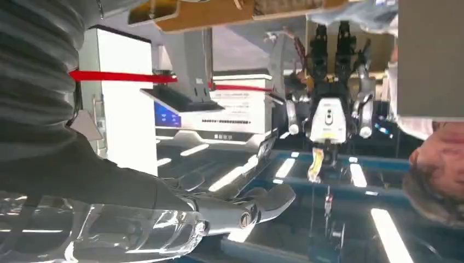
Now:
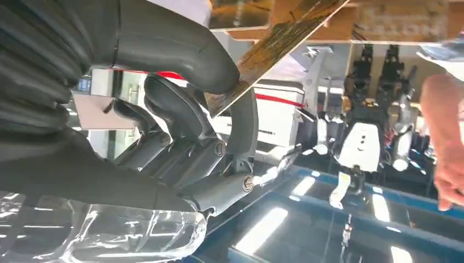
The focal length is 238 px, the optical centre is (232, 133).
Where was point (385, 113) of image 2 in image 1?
[345, 86]
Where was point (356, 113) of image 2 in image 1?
[319, 90]
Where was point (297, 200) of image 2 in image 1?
[281, 182]
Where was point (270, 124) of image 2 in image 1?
[244, 113]
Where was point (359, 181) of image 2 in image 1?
[332, 153]
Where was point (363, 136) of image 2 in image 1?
[329, 111]
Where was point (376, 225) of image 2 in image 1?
[354, 192]
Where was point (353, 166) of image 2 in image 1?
[324, 140]
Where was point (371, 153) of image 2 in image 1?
[338, 125]
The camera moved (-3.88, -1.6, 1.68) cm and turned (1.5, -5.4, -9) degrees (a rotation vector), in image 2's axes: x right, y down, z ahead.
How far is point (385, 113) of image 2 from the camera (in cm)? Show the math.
Match in image 1: (345, 86)
Lens distortion: small
Corrected for the turn = (345, 86) rotated by (-1.5, 5.4, 9) degrees = (379, 111)
Shift in x = 379 - 385 = -6 px, too small to triangulate
Estimated depth ≈ 185.6 cm
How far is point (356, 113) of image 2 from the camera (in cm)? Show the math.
Match in image 1: (319, 90)
Lens distortion: small
Corrected for the turn = (319, 90) rotated by (-1.5, 5.4, 9) degrees = (350, 111)
Shift in x = 350 - 356 = -6 px, too small to triangulate
Estimated depth ≈ 193.8 cm
